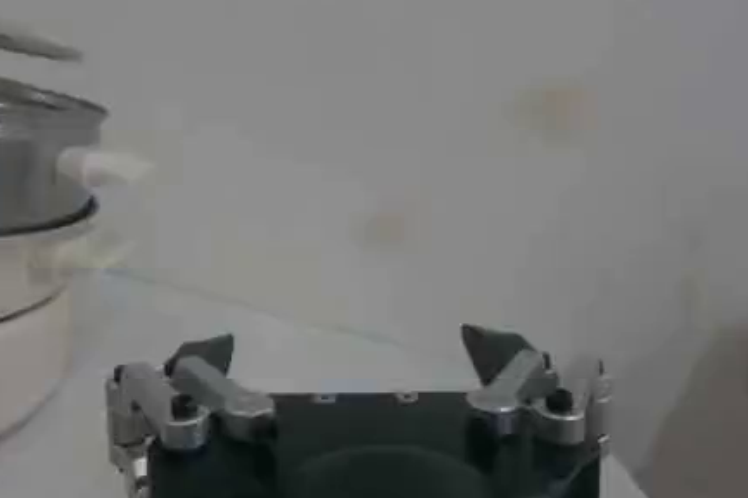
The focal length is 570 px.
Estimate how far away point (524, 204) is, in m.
0.629
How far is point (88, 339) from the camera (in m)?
0.514
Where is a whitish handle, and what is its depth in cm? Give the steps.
Pixel: (97, 166)
Edges: (57, 167), (151, 167)
Span in pixels = 151 - 57 = 94 px
Physical span ≈ 5.9 cm
Depth = focal length * physical span / span in pixels = 570 * 5.9 / 94 = 35.8 cm
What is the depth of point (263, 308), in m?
0.662
